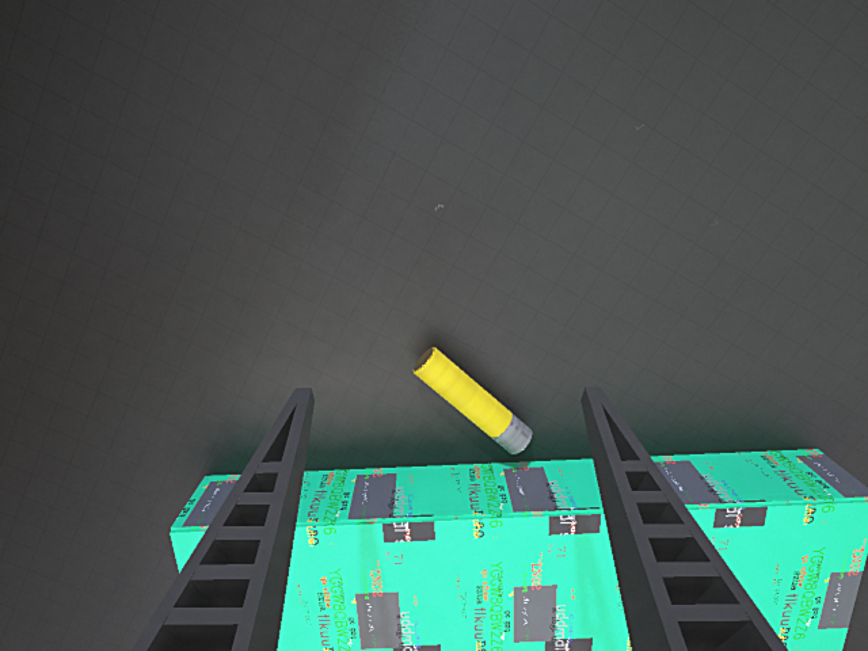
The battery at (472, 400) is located 6 cm from the end effector's fingertips.
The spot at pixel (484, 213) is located 7 cm from the end effector's fingertips.
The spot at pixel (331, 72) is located 10 cm from the end effector's fingertips.
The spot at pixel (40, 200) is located 14 cm from the end effector's fingertips.
